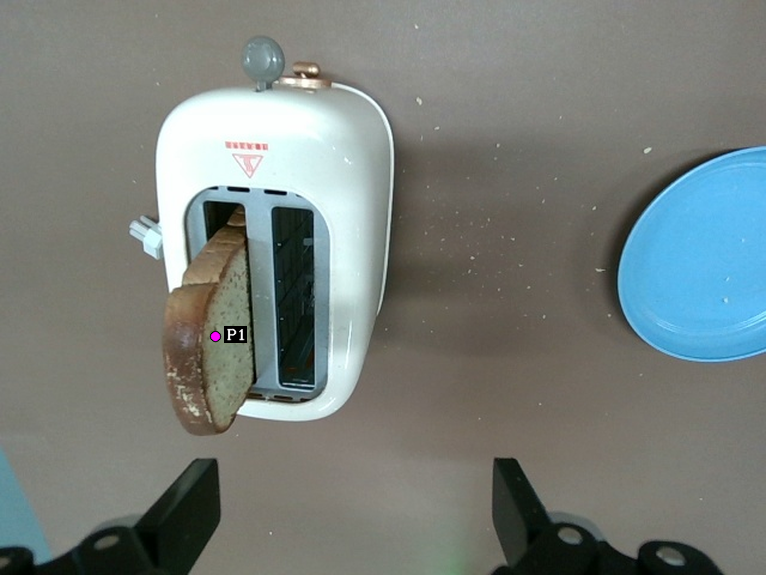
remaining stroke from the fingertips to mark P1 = 9 centimeters
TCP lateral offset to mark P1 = Left 8 centimeters
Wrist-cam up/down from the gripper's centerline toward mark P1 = Up
